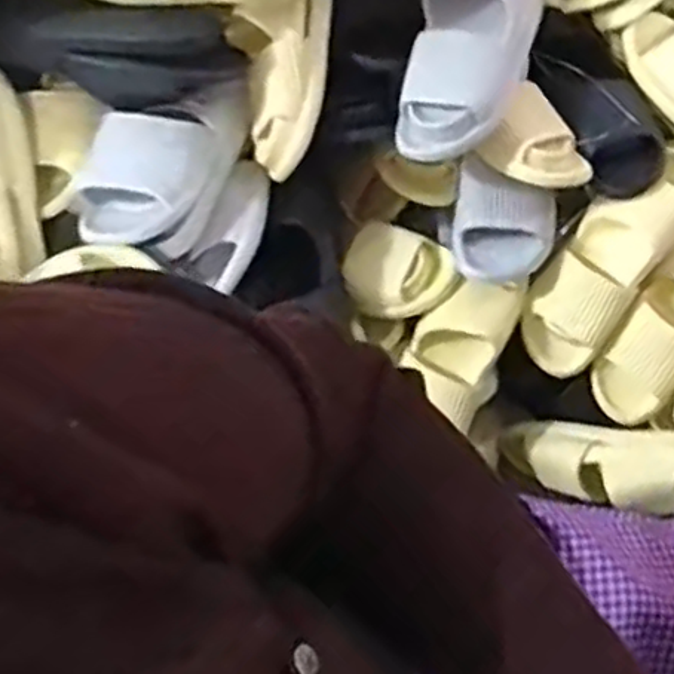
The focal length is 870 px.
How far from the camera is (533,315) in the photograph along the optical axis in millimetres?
984

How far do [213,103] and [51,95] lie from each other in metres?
0.158

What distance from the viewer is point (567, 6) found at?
3.205ft

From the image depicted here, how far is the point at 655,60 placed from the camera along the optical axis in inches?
37.11

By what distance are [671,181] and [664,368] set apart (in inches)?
8.69

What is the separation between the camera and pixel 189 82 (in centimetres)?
92.1

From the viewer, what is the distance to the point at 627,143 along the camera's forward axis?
92.0 centimetres

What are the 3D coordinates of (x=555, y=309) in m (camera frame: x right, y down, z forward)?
(0.258, -0.033, 0.992)

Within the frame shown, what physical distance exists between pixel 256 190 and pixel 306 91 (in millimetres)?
125

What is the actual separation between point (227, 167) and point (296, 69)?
0.429 ft

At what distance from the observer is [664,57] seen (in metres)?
0.942

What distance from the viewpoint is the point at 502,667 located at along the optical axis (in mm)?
349

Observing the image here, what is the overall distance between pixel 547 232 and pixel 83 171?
0.486 meters

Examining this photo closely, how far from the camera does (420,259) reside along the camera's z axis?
1.007 metres

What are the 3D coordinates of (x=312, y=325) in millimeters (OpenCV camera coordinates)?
(-8, -6, 361)

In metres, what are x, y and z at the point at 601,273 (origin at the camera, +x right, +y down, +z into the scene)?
(0.305, -0.073, 0.960)

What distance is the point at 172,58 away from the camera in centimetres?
89.4
